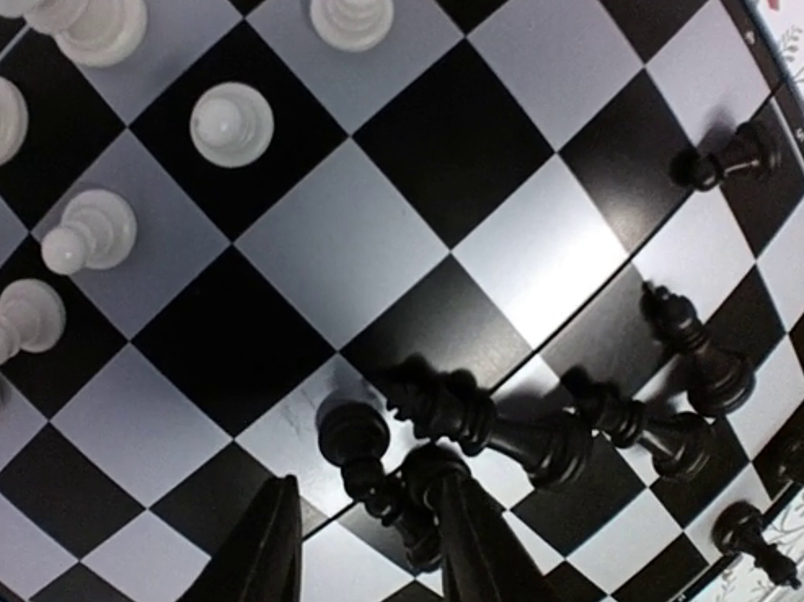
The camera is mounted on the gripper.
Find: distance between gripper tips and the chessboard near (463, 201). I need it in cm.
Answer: approx. 6.2 cm
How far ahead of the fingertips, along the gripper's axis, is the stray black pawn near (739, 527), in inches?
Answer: approx. 0.7 in
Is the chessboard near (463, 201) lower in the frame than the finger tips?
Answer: no
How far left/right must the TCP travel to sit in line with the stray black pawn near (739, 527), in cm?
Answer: right by 12.1 cm
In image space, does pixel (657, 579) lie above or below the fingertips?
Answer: below
